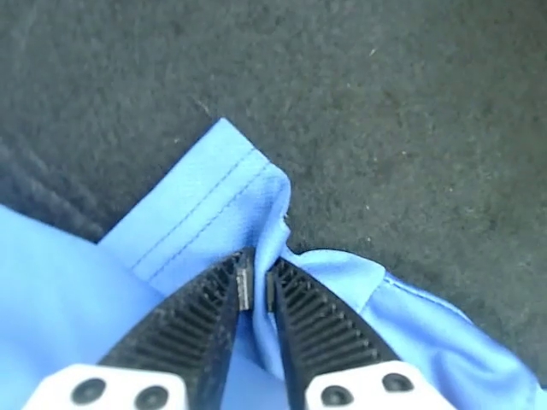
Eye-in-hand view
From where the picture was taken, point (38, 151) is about 167mm away.
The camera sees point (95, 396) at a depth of 74mm.
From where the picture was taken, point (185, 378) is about 80mm away.
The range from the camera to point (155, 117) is 165mm.
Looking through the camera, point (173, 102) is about 164mm away.
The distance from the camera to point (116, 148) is 167mm.
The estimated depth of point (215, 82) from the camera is 162mm.
